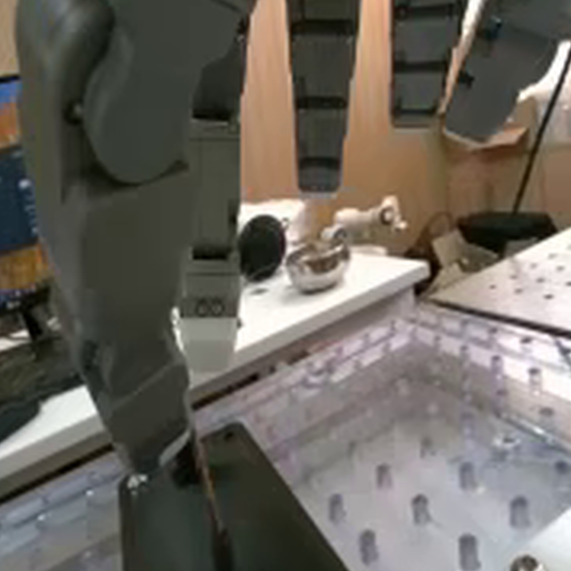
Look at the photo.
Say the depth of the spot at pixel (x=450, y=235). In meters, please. It's roughly 2.687 meters from the lens.
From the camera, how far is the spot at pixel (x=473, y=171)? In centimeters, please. It's 307.2 centimeters away.
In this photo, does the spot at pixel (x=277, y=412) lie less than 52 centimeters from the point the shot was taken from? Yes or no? Yes
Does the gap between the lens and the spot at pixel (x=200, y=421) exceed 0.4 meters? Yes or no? No
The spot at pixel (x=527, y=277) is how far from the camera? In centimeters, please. About 35.3 centimeters from the camera.
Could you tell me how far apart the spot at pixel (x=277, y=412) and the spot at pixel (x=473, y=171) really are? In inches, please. I'd say 125.0 inches.
